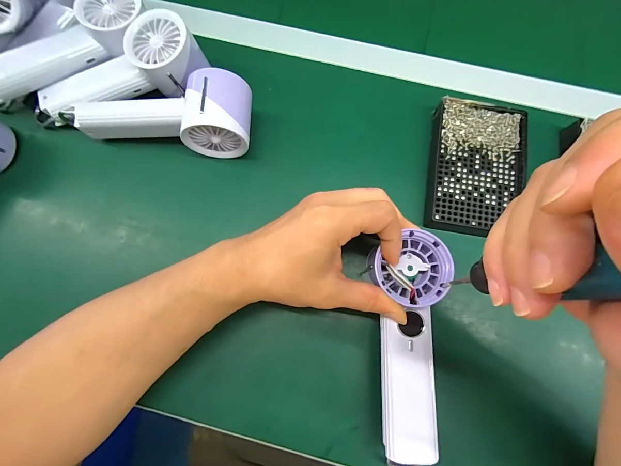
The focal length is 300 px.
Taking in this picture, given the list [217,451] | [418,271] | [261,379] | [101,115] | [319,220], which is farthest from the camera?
[217,451]

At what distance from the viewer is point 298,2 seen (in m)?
0.79

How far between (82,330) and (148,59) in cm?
24.5

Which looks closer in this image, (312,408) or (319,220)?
(319,220)

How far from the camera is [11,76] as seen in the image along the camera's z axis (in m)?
0.30

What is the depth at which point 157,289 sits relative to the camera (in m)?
0.22

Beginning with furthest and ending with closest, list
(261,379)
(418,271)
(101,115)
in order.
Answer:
(101,115) → (261,379) → (418,271)

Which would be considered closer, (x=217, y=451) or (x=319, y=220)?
(x=319, y=220)

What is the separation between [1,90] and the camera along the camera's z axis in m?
0.30

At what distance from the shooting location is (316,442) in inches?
10.37

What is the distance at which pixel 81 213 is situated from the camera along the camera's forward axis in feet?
1.01

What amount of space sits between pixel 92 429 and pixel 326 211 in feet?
0.77

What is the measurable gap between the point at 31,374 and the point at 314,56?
14.98 inches

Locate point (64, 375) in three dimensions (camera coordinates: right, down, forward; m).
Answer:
(-0.168, 0.097, 0.207)

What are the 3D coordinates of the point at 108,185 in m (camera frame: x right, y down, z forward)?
(-0.215, -0.051, 0.322)

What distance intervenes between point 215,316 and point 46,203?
0.792 feet

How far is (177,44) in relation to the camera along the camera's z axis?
11.33 inches

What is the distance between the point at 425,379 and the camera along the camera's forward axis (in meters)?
0.24

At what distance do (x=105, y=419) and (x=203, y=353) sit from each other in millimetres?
80

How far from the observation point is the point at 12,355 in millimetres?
219

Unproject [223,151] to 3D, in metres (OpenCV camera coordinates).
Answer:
(-0.091, -0.085, 0.316)

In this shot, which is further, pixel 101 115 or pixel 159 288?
pixel 101 115

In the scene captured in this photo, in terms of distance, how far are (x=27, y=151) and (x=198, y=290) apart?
294mm
